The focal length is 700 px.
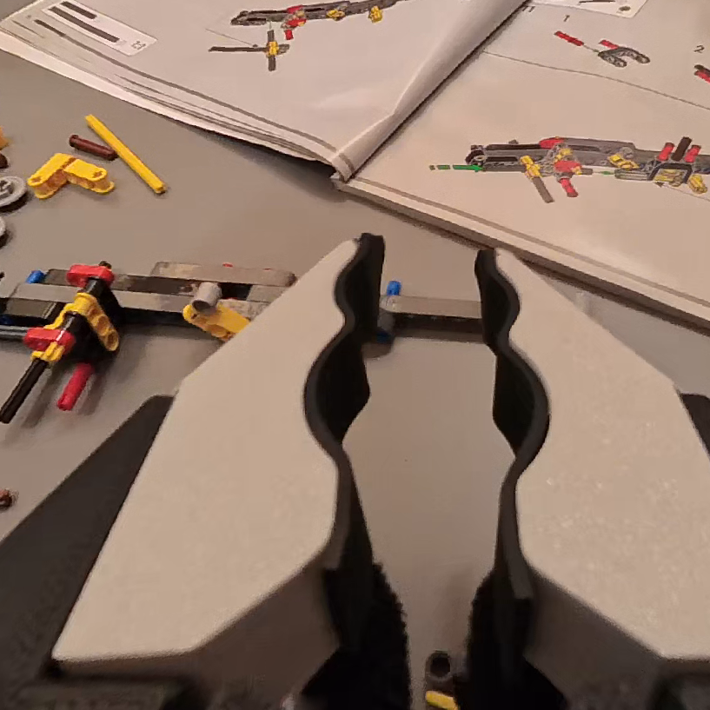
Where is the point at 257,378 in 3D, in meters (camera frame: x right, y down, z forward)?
(-0.013, 0.003, 0.100)

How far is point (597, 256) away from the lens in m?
0.239

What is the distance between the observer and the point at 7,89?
0.373m

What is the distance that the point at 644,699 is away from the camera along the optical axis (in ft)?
0.197

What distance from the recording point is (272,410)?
0.094 metres

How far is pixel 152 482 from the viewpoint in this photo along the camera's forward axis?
8.5 cm

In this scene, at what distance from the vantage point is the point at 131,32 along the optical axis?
0.388 metres

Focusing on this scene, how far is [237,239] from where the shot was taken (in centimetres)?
28.1

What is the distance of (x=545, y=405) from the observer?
0.296 feet

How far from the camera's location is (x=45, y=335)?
0.231 m
